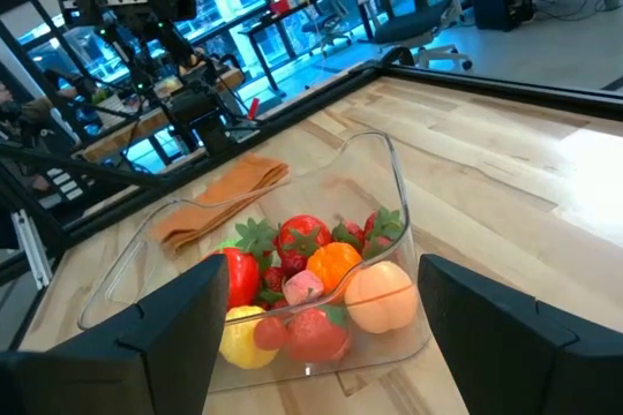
Operator: tool tip to the strawberry at (272, 276), distance please
I need it in cm.
Robot: 24.0 cm
